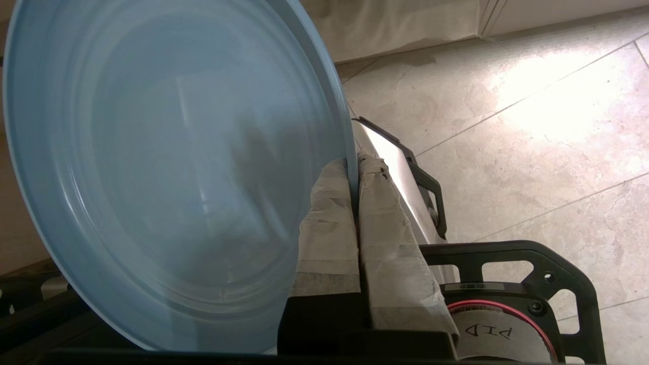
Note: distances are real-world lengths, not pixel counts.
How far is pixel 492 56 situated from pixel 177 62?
0.977m

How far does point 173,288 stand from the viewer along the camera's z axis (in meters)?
0.199

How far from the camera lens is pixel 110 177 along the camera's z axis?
7.57 inches

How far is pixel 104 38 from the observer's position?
0.162 m

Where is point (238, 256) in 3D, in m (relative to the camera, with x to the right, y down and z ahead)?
(-0.052, 0.043, 0.194)

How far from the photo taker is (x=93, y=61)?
0.167 m

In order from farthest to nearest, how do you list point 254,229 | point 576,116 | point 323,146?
point 576,116, point 254,229, point 323,146

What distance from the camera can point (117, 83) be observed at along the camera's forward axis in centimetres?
17.5

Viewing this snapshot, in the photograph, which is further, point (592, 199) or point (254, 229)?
point (592, 199)

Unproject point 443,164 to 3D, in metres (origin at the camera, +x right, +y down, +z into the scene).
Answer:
(0.368, -0.060, 1.023)

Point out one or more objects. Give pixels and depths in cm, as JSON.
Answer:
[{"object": "round light-blue matte plate", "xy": [167, 167], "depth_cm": 19.2}]

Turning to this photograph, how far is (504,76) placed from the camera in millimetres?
921

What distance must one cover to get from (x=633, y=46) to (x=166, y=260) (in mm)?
1139

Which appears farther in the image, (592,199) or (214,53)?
(592,199)

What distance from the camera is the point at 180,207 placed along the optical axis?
197 mm

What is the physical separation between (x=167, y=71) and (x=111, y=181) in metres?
0.075

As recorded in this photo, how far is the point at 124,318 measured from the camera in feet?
0.621
